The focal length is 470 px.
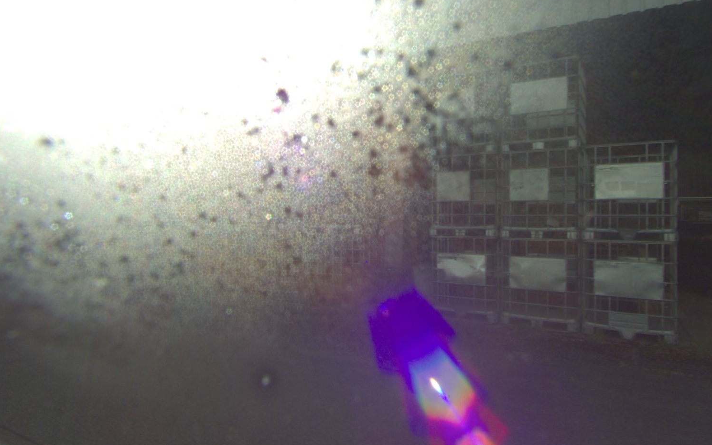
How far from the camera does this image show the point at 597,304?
26.6 ft

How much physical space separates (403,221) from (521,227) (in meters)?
2.19

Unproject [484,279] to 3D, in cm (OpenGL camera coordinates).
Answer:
(177, -76, -659)

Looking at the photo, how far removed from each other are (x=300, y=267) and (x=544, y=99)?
575cm

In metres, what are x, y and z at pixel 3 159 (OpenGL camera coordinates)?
(-21.49, 3.69, -27.59)

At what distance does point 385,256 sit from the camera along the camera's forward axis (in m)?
7.24

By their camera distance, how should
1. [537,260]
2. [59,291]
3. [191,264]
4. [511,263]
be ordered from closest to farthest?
[511,263]
[537,260]
[59,291]
[191,264]

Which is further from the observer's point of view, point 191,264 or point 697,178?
point 697,178

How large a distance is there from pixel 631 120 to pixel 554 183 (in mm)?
9859

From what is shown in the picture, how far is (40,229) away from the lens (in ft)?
47.7

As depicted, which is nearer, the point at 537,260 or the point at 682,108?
the point at 537,260

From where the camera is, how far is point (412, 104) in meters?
7.53

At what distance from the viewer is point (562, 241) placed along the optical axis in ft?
25.2

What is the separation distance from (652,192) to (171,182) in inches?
365

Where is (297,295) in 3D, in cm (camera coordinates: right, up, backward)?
(-102, -122, -821)

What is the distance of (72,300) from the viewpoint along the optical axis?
828cm

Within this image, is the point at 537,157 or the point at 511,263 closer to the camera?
the point at 511,263

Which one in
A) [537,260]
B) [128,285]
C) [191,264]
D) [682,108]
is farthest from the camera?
[682,108]

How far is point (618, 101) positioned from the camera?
43.9ft

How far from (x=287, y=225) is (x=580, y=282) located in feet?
17.4

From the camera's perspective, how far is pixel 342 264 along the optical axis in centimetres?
944

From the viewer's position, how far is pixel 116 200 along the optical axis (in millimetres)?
11575

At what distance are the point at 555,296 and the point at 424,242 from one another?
2543 millimetres
